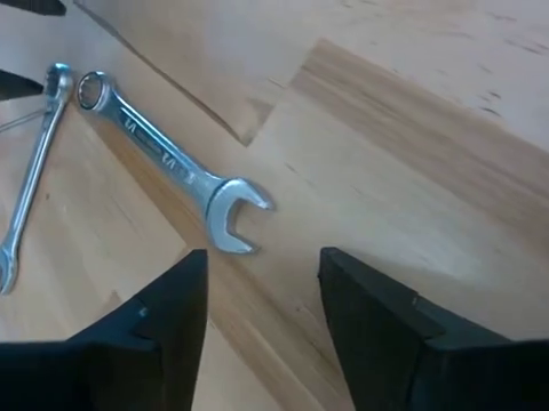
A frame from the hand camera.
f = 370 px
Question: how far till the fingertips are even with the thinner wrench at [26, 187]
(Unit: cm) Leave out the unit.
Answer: 9.2

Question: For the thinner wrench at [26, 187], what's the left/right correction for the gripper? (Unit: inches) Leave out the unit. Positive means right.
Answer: -5.0

